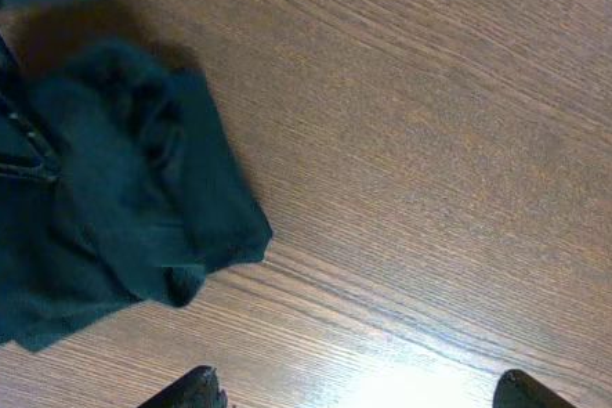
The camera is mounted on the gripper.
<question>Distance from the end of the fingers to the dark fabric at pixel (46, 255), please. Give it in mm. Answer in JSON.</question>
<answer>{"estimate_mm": 220}</answer>
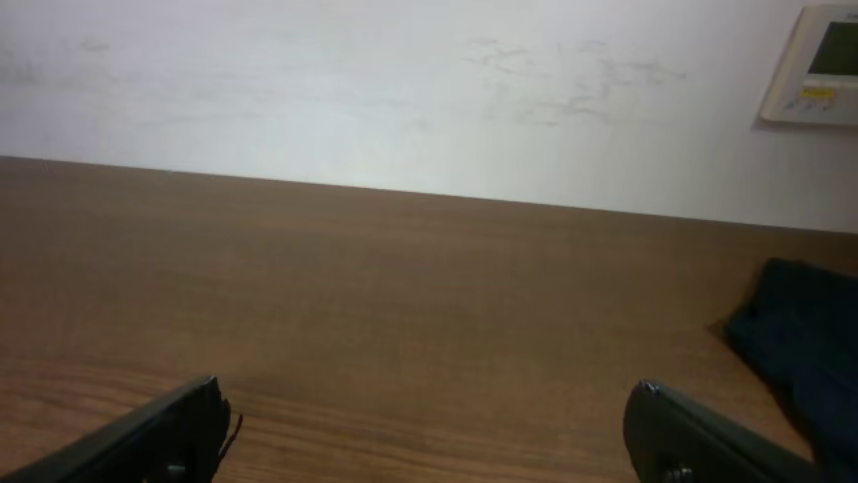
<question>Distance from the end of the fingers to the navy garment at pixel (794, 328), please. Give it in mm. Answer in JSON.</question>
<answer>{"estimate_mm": 411}</answer>
